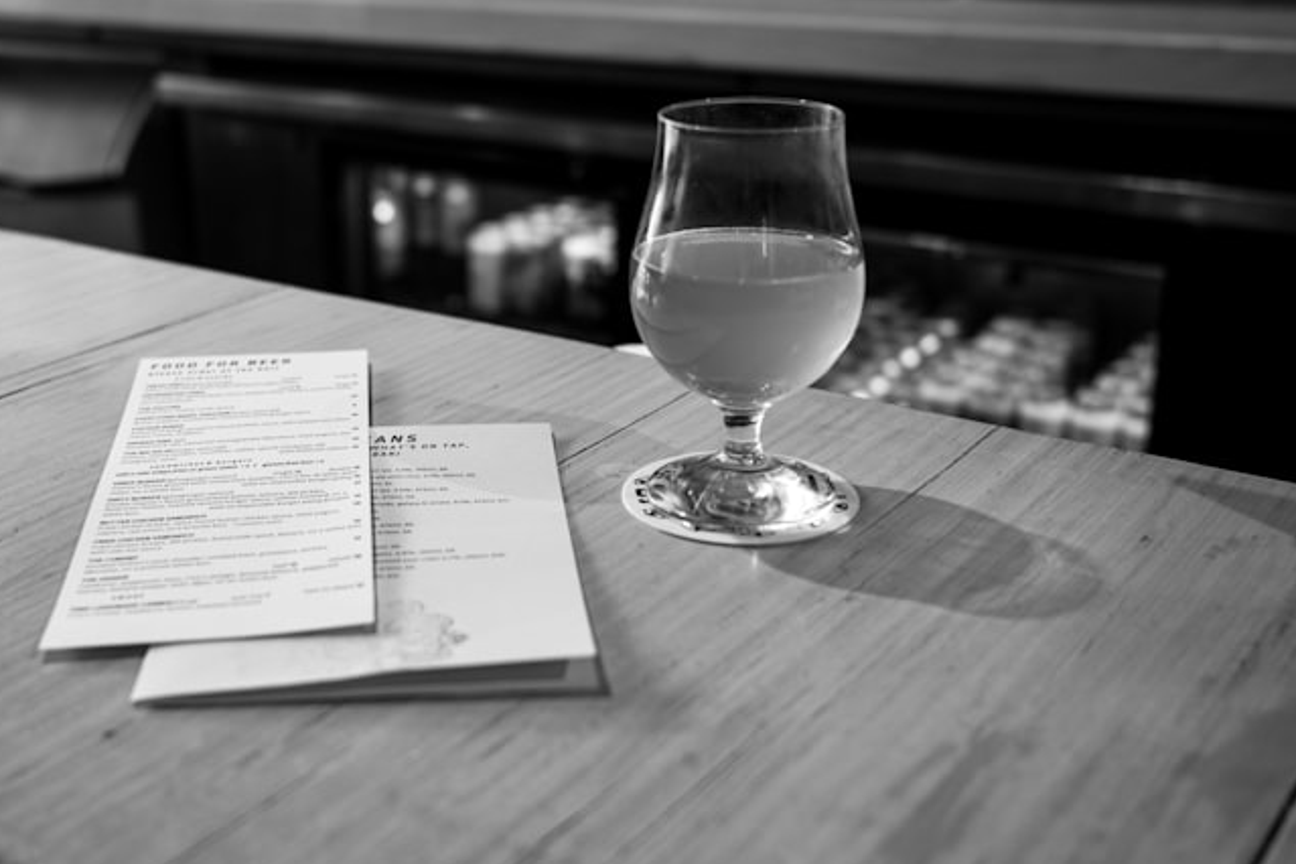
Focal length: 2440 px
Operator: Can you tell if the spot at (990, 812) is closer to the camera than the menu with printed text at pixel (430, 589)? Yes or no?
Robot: Yes
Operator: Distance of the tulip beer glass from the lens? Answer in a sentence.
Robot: In camera coordinates, the tulip beer glass has a depth of 81.5 centimeters.
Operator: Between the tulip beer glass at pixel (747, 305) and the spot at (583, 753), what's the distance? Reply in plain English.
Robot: Straight-line distance, the tulip beer glass at pixel (747, 305) to the spot at (583, 753): 18.3 centimeters.
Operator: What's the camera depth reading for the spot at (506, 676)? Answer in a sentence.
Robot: Along the camera's viewing axis, the spot at (506, 676) is 74.5 centimeters out.
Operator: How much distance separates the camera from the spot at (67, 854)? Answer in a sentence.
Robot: From where the picture was taken, the spot at (67, 854) is about 66.6 centimeters away.
